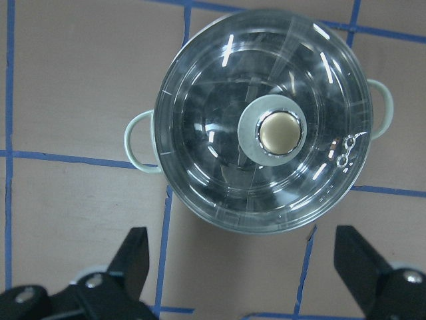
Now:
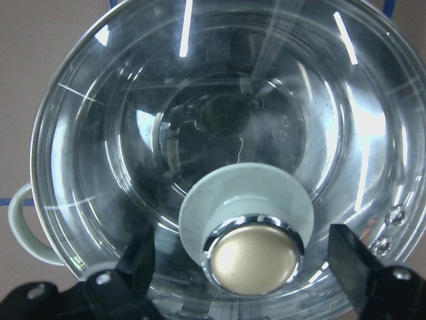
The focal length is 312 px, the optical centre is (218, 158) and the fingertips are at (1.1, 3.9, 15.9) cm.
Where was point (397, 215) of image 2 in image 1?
[348, 140]
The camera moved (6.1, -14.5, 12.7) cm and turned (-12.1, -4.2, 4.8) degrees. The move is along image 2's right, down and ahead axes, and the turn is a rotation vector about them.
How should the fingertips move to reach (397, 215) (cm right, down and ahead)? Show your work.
Same point in image 1: (348, 140)
Lens distortion: small
With the camera's turn undone = (348, 140) rotated by (12.1, 4.2, -4.8) degrees = (377, 57)
Shift in y = 57 − 215 = -158 px
Pixels from centre = 57 − 158 = -101 px
Depth = (focal length × move down − pixels from centre × move ahead) / shift = (312 × (-14.5) − (-101) × 12.7) / (-158) = (-4524 − (-1282.7)) / (-158) = -3241.3 / (-158) = 20.5 cm
Right of the camera = (x − centre x) × depth / focal length = (397 − 218) × 20.5 / 312 = 11.8 cm
Down from the camera = (y − centre y) × depth / focal length = (215 − 158) × 20.5 / 312 = 3.7 cm
From the fingertips = (right, down, depth) − fingertips = (11.8, 3.7, 20.5) − (1.1, 3.9, 15.9) = (10.7, -0.2, 4.6) cm
Is that point where the fingertips would close? no
